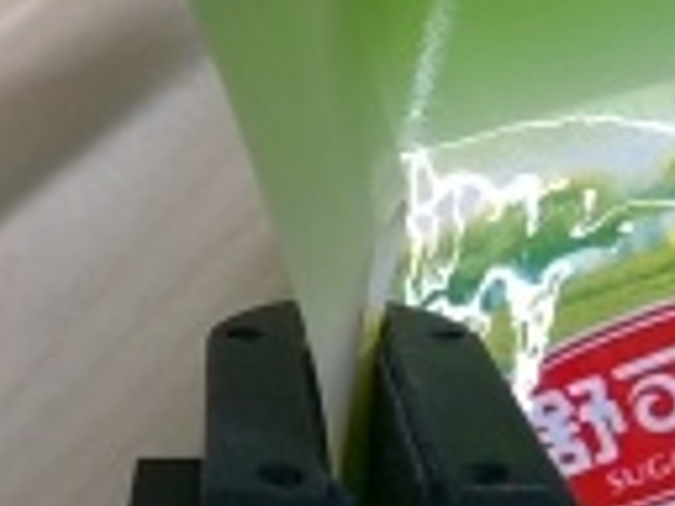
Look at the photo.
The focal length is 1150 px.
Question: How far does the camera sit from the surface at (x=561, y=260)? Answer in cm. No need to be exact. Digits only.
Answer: 14

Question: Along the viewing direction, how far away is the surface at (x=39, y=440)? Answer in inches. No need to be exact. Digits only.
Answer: 5

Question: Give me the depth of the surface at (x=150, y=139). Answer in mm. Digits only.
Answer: 149

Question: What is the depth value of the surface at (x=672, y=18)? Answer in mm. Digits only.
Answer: 149

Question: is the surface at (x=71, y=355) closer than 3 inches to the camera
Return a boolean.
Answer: false

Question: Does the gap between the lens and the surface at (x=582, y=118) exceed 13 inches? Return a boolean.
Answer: false

